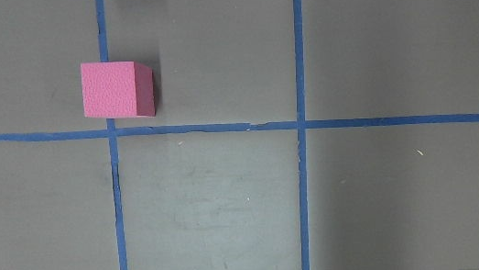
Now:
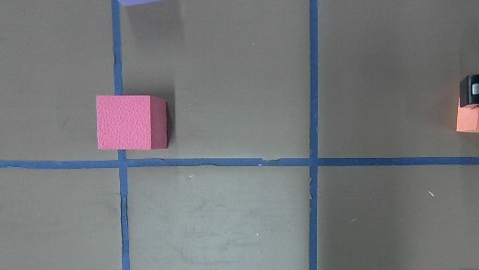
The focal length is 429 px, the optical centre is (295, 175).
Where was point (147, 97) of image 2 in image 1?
[131, 63]
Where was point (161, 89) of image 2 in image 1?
[146, 56]
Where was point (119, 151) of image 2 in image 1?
[108, 121]
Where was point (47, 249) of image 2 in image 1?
[42, 220]
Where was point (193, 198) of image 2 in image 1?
[183, 165]
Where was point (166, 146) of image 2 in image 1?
[153, 113]
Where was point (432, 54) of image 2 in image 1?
[417, 11]
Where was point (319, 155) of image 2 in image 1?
[306, 118]
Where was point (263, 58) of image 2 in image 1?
[246, 21]
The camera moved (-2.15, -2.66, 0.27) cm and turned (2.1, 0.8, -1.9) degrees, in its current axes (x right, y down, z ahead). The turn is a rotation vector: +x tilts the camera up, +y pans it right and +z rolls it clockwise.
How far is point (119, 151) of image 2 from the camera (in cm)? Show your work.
In image 1: (108, 121)
Lens distortion: small
With the camera's turn undone = (108, 121) rotated by (-2.1, -0.8, 1.9) degrees = (103, 130)
Shift in y = 130 - 151 = -21 px
Pixels from centre = 130 - 175 = -45 px
Depth = (focal length * move down - pixels from centre * move ahead) / shift = (429 * (-2.66) - (-45) * 0.27) / (-21) = (-1141.14 - (-12.15)) / (-21) = -1128.99 / (-21) = 53.8 cm
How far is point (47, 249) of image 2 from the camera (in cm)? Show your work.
In image 1: (42, 220)
Lens distortion: small
With the camera's turn undone = (42, 220) rotated by (-2.1, -0.8, 1.9) degrees = (31, 228)
Shift in y = 228 - 249 = -21 px
Pixels from centre = 228 - 175 = 53 px
Depth = (focal length * move down - pixels from centre * move ahead) / shift = (429 * (-2.66) - 53 * 0.27) / (-21) = (-1141.14 - 14.31) / (-21) = -1155.45 / (-21) = 55.0 cm
